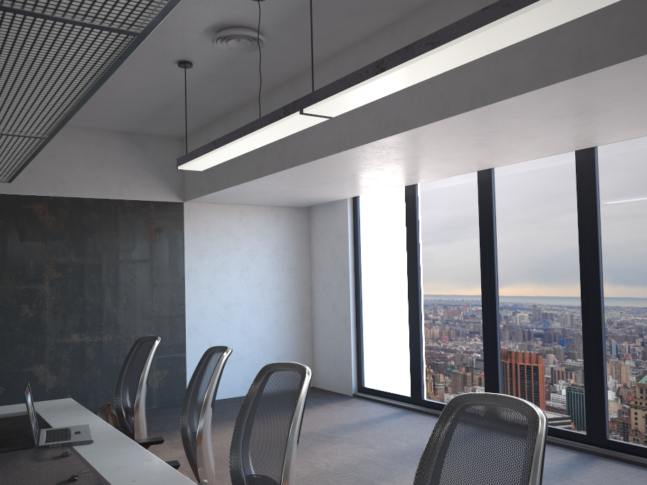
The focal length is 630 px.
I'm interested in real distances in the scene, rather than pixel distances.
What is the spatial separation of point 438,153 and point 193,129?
3.54 meters

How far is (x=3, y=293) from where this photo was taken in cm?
690

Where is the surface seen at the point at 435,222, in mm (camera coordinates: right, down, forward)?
(1242, -221, 6992)

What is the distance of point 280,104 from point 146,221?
108 inches

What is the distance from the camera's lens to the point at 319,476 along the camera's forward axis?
4.84 meters

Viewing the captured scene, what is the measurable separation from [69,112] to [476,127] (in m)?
2.67

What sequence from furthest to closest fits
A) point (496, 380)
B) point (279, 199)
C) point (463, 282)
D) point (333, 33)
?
point (279, 199), point (463, 282), point (496, 380), point (333, 33)

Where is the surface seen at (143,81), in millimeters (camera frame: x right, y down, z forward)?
(-1630, -1457, 5780)

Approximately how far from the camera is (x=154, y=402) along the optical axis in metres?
7.70

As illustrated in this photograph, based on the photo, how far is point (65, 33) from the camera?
201 centimetres

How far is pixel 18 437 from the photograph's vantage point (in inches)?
129

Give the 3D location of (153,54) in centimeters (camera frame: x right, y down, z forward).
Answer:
(-136, -150, 510)

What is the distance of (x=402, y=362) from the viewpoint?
743 cm

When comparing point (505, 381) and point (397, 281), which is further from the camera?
point (397, 281)

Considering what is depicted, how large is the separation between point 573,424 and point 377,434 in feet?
5.92

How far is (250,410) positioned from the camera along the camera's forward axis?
2727mm

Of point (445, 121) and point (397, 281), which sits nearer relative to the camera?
point (445, 121)

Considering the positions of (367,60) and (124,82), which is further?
(124,82)

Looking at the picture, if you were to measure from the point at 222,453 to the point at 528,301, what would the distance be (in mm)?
3135

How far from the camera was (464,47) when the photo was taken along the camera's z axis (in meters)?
2.57

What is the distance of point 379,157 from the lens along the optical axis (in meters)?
5.37

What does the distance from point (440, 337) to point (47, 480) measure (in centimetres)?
498

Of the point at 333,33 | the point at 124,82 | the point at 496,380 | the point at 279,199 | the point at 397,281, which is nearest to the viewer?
the point at 333,33
